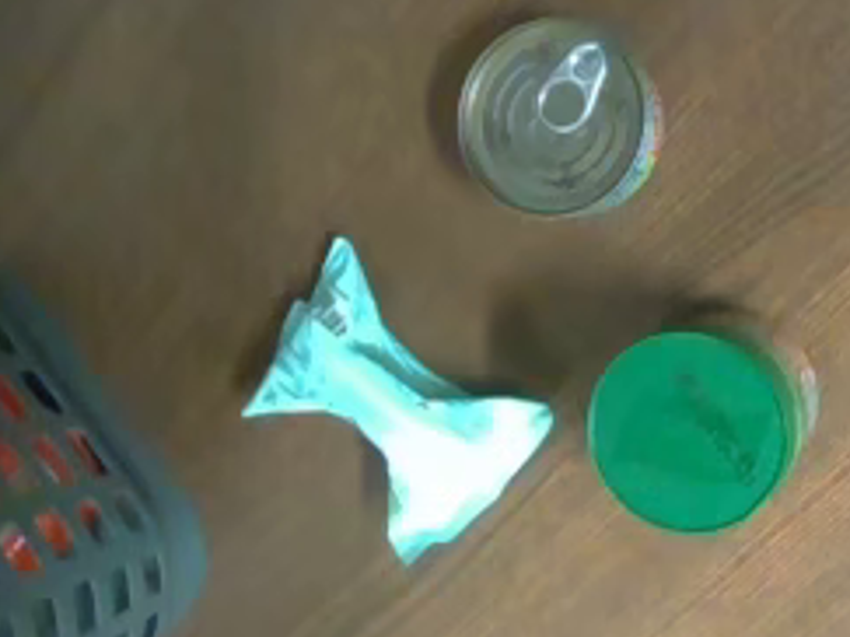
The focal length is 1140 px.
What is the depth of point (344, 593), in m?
0.50
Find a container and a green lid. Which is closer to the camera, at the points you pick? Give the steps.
Container: pixel (561, 120), depth ≈ 43.4 cm
Green lid: pixel (694, 411), depth ≈ 36.4 cm
Comparison: 36.4 < 43.4
Closer: green lid
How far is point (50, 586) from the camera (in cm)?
41.3
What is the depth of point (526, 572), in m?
0.47
